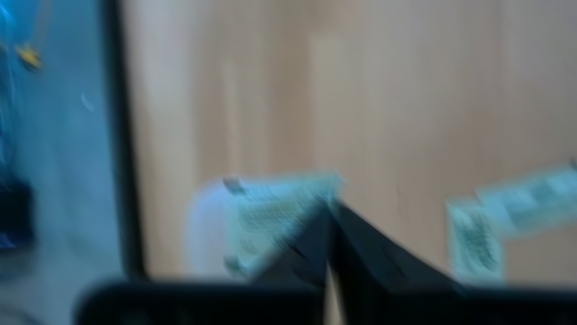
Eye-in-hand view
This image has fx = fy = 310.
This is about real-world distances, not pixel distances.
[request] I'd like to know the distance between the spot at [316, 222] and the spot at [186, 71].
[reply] 31.0 centimeters
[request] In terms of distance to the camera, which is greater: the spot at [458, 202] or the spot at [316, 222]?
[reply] the spot at [458, 202]
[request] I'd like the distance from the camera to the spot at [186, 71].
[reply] 34.8 centimeters
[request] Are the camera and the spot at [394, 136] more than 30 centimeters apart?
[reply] nope
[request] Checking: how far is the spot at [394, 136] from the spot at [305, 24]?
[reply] 12.7 centimeters
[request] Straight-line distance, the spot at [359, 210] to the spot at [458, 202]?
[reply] 7.5 centimeters
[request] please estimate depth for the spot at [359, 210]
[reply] 26.3 centimeters
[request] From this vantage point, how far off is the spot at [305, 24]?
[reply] 27.8 centimeters
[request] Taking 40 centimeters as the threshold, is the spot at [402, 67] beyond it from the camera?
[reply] nope
